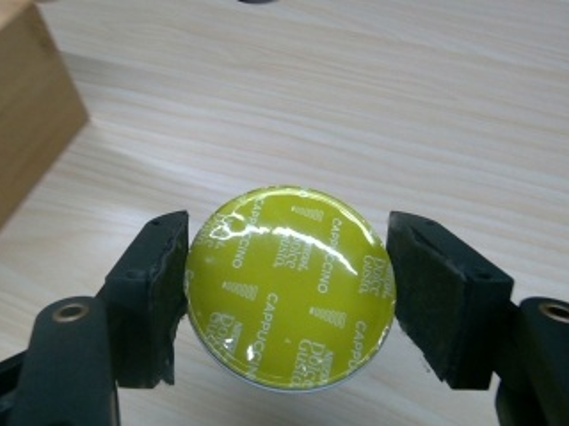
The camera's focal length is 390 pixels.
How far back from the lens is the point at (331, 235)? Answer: 0.088 m
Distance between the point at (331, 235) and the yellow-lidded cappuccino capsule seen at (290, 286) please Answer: 0.015 m
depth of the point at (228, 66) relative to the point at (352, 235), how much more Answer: 0.174 m
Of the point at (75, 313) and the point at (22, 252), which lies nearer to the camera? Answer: The point at (75, 313)
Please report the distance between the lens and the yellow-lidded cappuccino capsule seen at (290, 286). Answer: 0.083 m
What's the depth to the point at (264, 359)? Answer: 0.078 m
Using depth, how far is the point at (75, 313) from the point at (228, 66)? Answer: 0.233 m
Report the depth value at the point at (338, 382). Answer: 0.079 m
